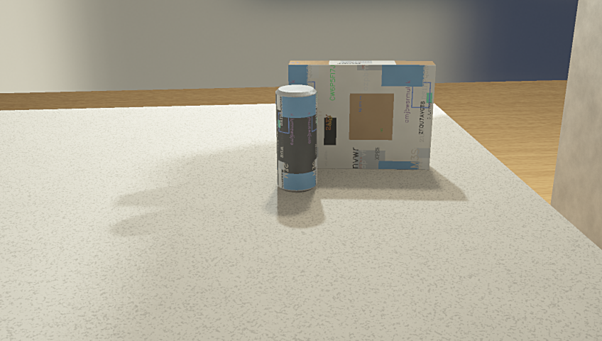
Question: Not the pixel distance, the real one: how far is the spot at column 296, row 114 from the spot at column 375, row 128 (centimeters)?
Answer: 15.1

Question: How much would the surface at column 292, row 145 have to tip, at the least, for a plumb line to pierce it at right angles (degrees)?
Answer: 90

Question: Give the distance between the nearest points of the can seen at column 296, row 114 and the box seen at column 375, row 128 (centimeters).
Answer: 4.5

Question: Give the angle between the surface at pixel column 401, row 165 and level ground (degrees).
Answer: 90

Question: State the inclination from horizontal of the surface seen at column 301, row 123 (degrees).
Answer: 90

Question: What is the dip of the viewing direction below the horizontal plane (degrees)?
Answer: 20

